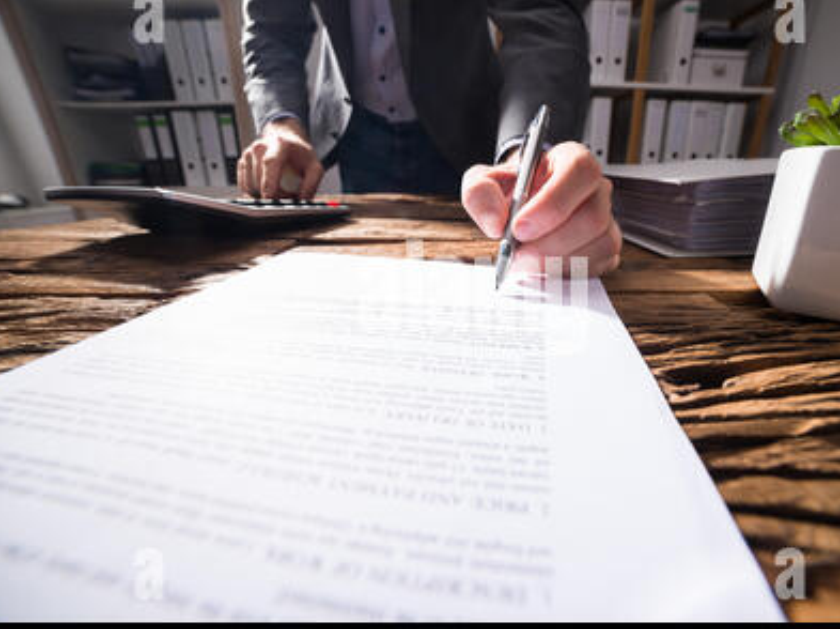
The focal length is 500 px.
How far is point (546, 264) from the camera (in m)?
0.587
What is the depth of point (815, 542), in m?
0.334
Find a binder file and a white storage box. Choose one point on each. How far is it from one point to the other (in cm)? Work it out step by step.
Binder file: at (676, 41), depth ≈ 180.5 cm
White storage box: at (719, 67), depth ≈ 183.6 cm
Offset across the image ≈ 18.6 cm
Depth offset = 183.6 - 180.5 = 3.1 cm
Distance = √(offset across the image² + depth offset²) = √(18.6² + 3.1²) = 18.9 cm
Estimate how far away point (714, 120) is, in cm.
190.7
